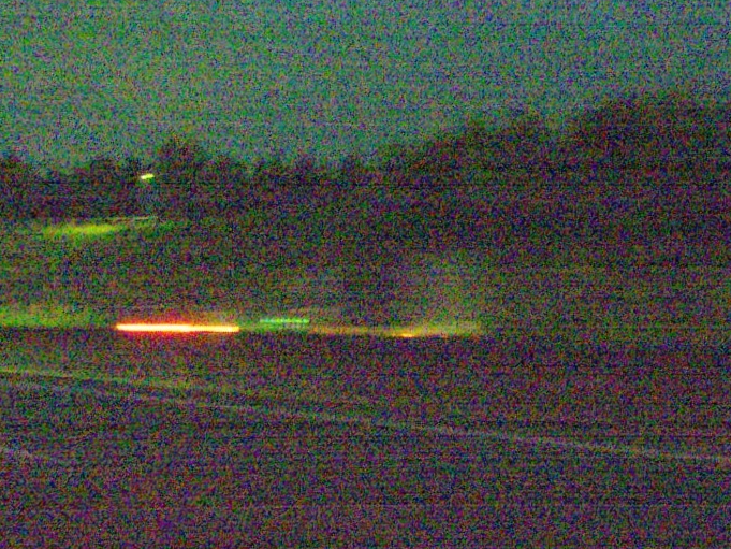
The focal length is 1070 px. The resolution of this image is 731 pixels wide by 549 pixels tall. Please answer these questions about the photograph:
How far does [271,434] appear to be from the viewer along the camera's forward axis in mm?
11974

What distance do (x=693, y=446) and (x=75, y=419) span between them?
315 inches

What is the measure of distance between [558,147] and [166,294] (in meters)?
27.4

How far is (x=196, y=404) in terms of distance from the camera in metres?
15.6

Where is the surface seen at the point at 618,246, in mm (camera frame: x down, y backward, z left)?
(-1173, -44780, -10857)

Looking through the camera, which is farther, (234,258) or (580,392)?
(234,258)

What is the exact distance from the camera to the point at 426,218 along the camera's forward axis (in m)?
55.1

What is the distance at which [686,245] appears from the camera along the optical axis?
42024mm

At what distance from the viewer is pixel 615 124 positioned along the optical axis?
1840 inches

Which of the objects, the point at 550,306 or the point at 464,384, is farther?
the point at 550,306

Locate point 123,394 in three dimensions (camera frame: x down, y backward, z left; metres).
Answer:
(1.86, -17.84, 3.75)

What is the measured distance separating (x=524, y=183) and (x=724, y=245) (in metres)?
12.6

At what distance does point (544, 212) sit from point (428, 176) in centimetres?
1071

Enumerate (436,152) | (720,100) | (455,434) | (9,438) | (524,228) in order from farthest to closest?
(436,152)
(524,228)
(720,100)
(9,438)
(455,434)

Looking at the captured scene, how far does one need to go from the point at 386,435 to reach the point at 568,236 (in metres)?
35.3

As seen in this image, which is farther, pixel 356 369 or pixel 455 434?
pixel 356 369

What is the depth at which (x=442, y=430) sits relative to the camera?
11628 millimetres

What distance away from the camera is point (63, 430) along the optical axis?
1301 cm

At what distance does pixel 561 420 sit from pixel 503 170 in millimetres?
44884

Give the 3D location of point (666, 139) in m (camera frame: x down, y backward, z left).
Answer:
(-5.41, -42.60, -12.32)

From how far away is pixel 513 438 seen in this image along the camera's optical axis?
422 inches

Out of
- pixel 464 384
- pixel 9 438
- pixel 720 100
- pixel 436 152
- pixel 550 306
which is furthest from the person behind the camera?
pixel 436 152

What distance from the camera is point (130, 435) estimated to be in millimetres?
12289
